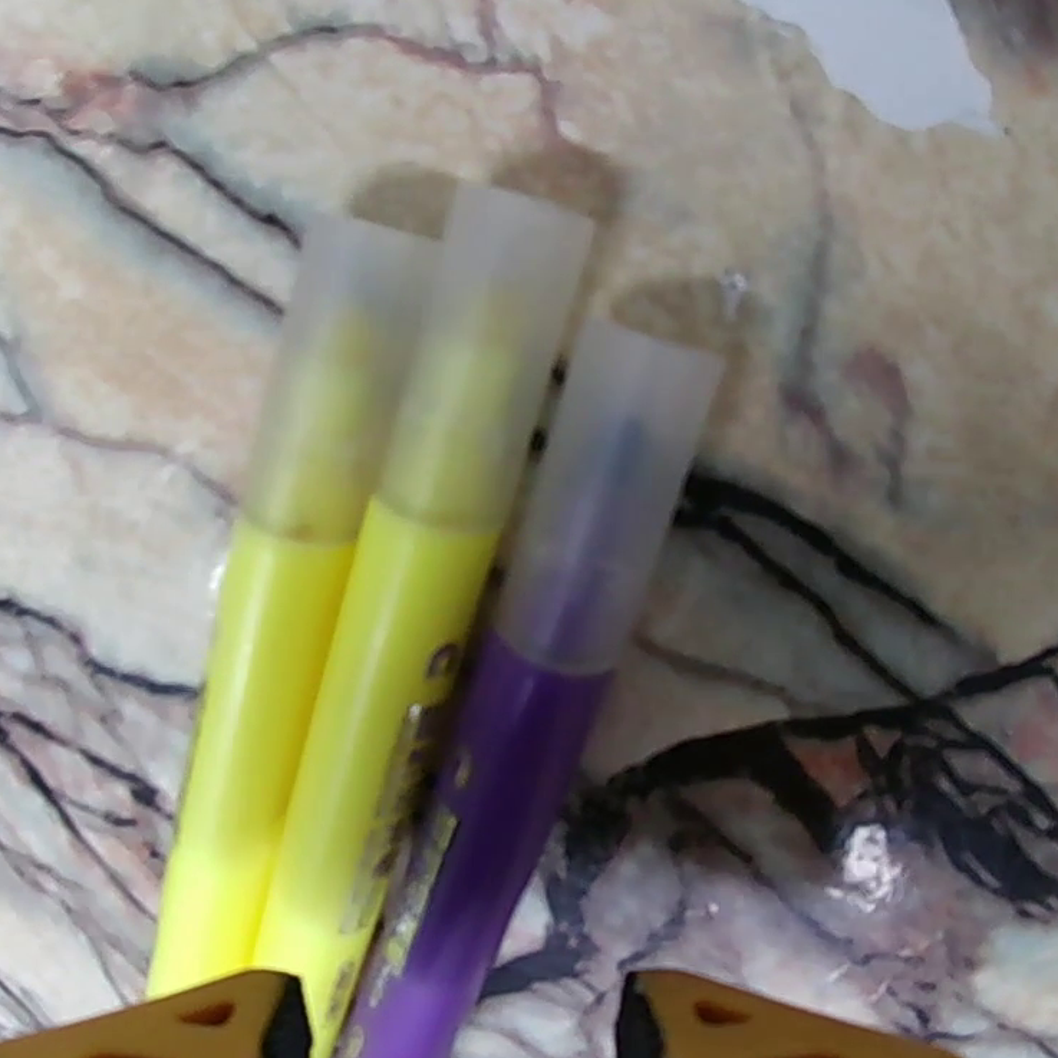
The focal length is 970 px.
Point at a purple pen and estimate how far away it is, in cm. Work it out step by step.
Position in the image: (633, 405)
Endpoints: (456, 728), (576, 769)
Size in the image = √((576 - 456)² + (769 - 728)²) = 127 px
Actual size ≈ 1.4 cm
Depth = focal length · actual size / size in the image = 970 · 1.4 / 127 = 10.7 cm
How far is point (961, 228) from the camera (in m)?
0.094
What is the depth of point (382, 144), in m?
0.109
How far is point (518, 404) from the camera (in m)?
0.101
